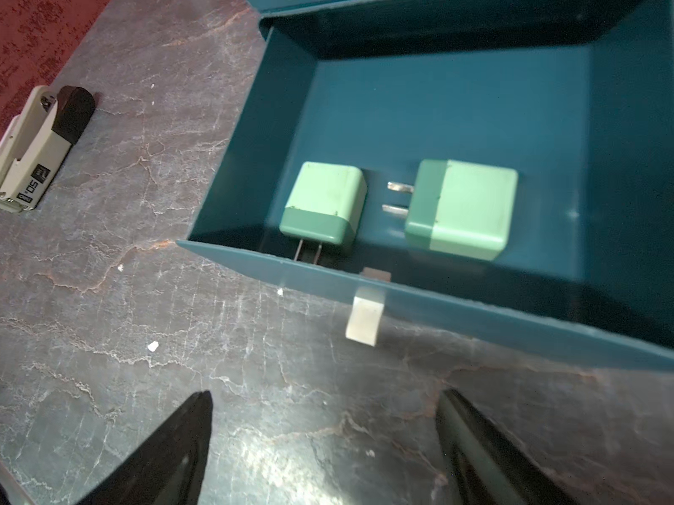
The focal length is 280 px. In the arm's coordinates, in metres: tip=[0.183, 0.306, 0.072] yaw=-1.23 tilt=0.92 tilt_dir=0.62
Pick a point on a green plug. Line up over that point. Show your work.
Green plug: pixel (458, 214)
Where the gripper would land: (361, 398)
Error right in the picture: about 0.057 m
Error up in the picture: about 0.077 m
Picture right, in the arm's axes = (cos(yaw), sin(yaw)) = (cos(-1.23), sin(-1.23)) = (0.334, -0.942)
Picture up, in the arm's axes = (-sin(yaw), cos(yaw)) = (0.942, 0.334)
Move = error right * picture right + error up * picture up = 0.057 * (0.334, -0.942) + 0.077 * (0.942, 0.334) = (0.092, -0.028) m
Goal = tip + move = (0.183, 0.306) + (0.092, -0.028) = (0.275, 0.278) m
Distance to move = sqrt(0.092^2 + (-0.028)^2) = 0.096 m
Lined up already (within 0.02 m)? 0.096 >= 0.02, so no
